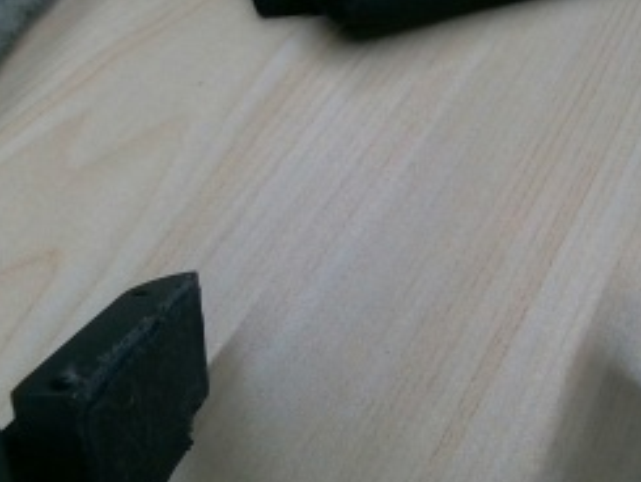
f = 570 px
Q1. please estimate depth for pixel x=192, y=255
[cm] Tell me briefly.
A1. From the lens, pixel x=192, y=255 is about 12.1 centimetres away.

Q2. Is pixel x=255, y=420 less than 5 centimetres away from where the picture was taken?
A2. No

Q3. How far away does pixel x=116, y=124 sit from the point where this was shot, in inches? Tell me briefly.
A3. From the viewpoint of this photo, pixel x=116, y=124 is 5.5 inches away.

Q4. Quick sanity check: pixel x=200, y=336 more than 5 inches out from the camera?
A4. No

